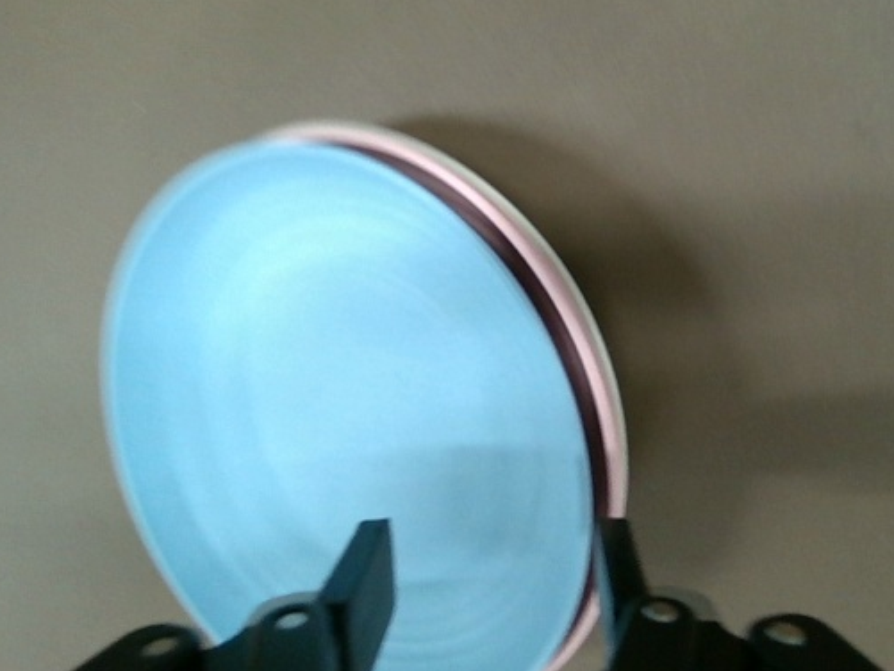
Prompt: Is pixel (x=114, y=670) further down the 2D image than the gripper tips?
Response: Yes

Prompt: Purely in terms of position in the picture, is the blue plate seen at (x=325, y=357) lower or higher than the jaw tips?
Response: Higher

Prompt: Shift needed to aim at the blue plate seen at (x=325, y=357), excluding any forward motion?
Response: Left 6.3 cm; up 3.1 cm

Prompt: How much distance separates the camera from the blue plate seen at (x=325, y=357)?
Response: Roughly 24.3 cm

